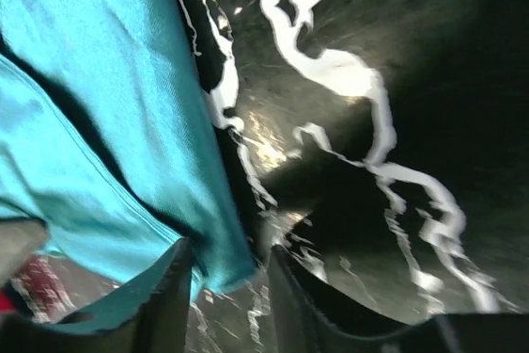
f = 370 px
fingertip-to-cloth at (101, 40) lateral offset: left 1.9 in
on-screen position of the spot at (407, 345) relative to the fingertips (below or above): below
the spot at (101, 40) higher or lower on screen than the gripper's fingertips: higher
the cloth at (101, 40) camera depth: 5.4 in
